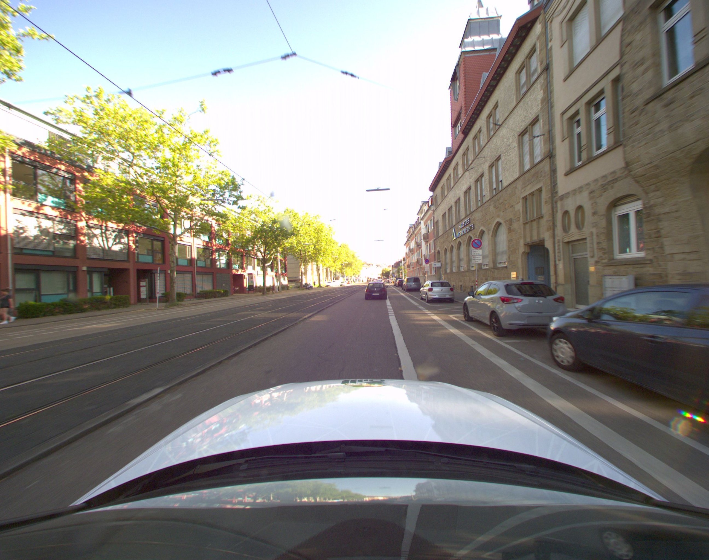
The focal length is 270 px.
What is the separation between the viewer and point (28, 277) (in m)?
16.3

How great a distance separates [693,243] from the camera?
612 cm

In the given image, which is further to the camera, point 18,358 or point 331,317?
point 331,317

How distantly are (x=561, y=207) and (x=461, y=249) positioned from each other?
1448cm

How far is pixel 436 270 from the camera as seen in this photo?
1390 inches

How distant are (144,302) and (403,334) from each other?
24689 millimetres

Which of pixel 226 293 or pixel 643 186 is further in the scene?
pixel 226 293

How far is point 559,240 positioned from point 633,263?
11.0ft

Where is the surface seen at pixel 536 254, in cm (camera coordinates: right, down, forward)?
(933, -123, 1398)

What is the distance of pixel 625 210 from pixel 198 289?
35.4 meters

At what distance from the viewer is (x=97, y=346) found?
21.9 ft

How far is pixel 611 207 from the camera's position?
28.6 ft

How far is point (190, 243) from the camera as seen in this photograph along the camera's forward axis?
97.8 ft

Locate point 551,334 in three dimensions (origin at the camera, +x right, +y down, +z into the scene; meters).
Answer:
(3.47, 1.00, 4.81)

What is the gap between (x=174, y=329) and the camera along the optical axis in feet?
28.2

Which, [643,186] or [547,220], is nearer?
[643,186]

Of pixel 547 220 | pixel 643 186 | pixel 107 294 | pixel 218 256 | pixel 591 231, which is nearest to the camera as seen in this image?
pixel 643 186

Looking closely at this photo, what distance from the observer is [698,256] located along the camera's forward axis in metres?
6.06

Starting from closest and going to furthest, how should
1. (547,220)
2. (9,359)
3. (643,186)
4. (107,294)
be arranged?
1. (9,359)
2. (643,186)
3. (547,220)
4. (107,294)

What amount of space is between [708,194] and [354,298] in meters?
18.8

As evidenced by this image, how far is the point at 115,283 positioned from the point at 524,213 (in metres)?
30.7

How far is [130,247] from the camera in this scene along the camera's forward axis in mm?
22589

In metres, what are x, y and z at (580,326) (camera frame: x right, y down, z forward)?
(3.37, 0.71, 4.03)
